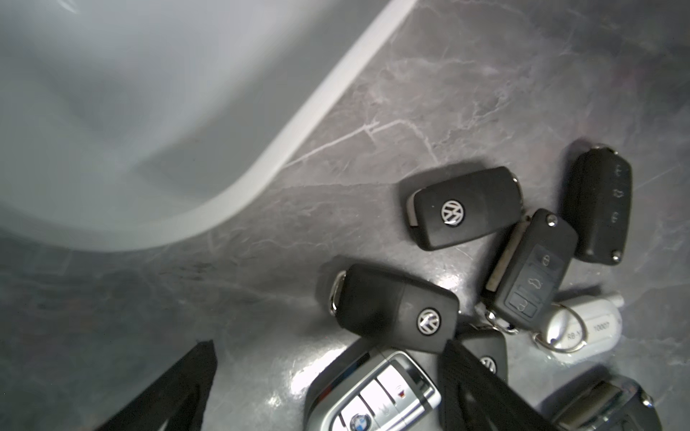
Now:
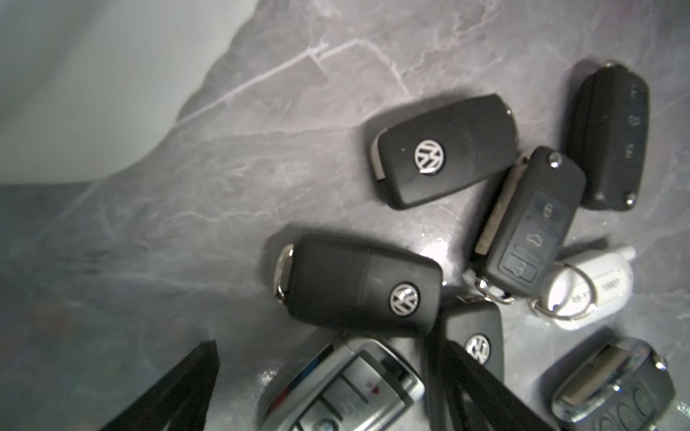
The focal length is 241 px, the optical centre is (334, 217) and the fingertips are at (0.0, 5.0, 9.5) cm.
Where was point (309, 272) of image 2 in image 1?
[357, 293]
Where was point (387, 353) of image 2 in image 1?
[412, 364]
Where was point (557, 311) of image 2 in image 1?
[554, 344]
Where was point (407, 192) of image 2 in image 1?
[434, 238]
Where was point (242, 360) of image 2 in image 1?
[296, 358]
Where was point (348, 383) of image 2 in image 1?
[380, 385]
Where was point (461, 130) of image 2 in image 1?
[477, 194]
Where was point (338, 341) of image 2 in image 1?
[374, 350]
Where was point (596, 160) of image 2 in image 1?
[586, 222]
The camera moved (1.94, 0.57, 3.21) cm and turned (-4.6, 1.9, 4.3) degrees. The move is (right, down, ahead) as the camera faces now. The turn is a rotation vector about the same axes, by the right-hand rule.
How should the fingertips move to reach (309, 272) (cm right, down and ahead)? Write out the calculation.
Match in image 1: (357, 293)
Lens distortion: small
Corrected for the turn = (357, 293) rotated by (4.6, -1.9, -4.3) degrees = (353, 270)
Parallax in x = 353 - 309 = 44 px
Pixels from centre = 353 - 334 = 19 px
Depth = (focal length × move right - pixels from centre × move ahead) / parallax = (241 × 1.94 - 19 × 3.21) / 44 = (467.54 - 60.99) / 44 = 406.55 / 44 = 9.2 cm
Right of the camera = (x - centre x) × depth / focal length = (309 - 334) × 9.2 / 241 = -1.0 cm
Down from the camera = (y - centre y) × depth / focal length = (272 - 217) × 9.2 / 241 = 2.1 cm
From the fingertips = (right, down, depth) - fingertips = (-1.0, 2.1, 9.2) - (0.0, 5.0, 9.5) = (-1.0, -2.9, -0.3) cm
Between the fingers? no
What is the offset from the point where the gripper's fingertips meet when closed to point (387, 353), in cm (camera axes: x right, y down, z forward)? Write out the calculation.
Match in image 1: (412, 364)
Lens distortion: small
Corrected for the turn = (412, 364) rotated by (4.6, -1.9, -4.3) degrees = (410, 332)
Parallax in x = 410 - 387 = 23 px
Pixels from centre = 410 - 334 = 76 px
Depth = (focal length × move right - pixels from centre × move ahead) / parallax = (241 × 1.94 - 76 × 3.21) / 23 = (467.54 - 243.96) / 23 = 223.58 / 23 = 9.7 cm
Right of the camera ≈ 2.2 cm
Down from the camera ≈ 5.2 cm
From the fingertips = (right, down, depth) - fingertips = (2.2, 5.2, 9.7) - (0.0, 5.0, 9.5) = (2.2, 0.2, 0.2) cm
Between the fingers? maybe
